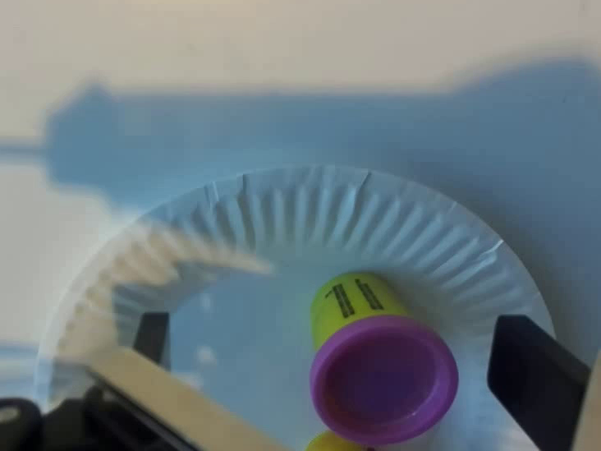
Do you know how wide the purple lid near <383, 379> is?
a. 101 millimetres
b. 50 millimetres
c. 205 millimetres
b.
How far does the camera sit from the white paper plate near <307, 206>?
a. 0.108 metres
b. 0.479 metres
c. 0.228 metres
c.
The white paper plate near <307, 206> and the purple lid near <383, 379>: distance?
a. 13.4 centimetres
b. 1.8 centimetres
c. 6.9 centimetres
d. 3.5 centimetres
c.
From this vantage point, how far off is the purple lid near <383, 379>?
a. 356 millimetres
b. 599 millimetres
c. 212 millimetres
c.
